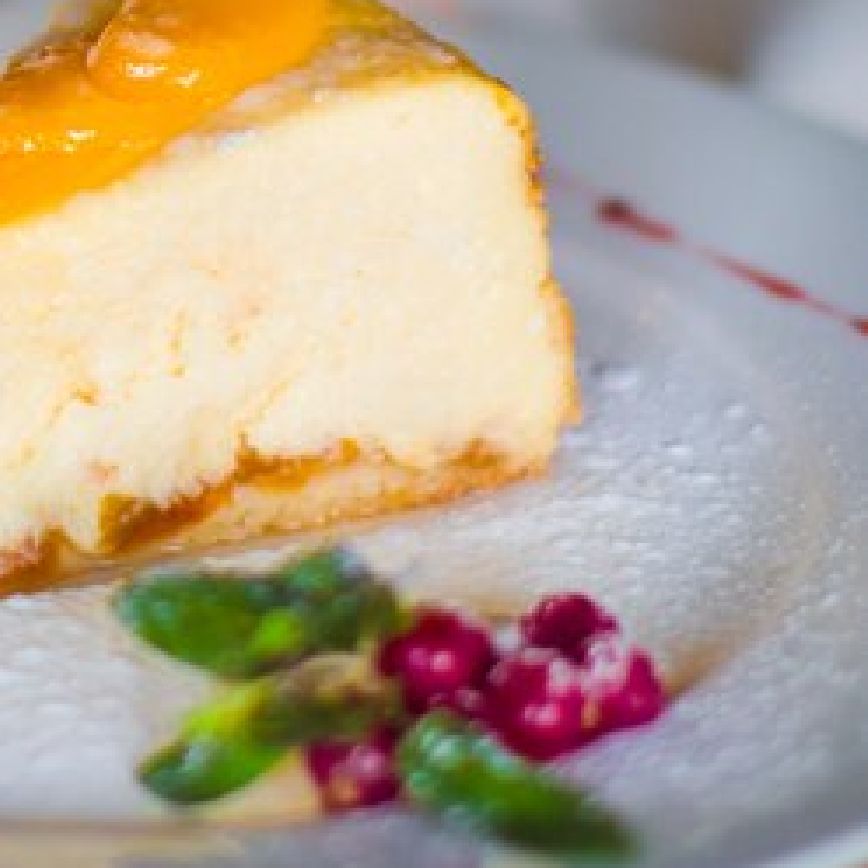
The spot at pixel (600, 754) and the slice of cheesecake at (99, 313) are 8.0cm apart.
The distance from the camera to the slice of cheesecake at (99, 313) is 52.7cm.
In this image, the depth of the spot at pixel (379, 659) is roughly 49.5cm.
The camera is separated from the spot at pixel (113, 470) by 53.1cm.
The green leaf garnish at (260, 614) lies at roughly 50.6cm from the camera.
The vector from the spot at pixel (645, 687) to the green leaf garnish at (260, 614) has a length of 4.4cm.
By my estimate, the spot at pixel (645, 687) is 48.3cm from the camera.
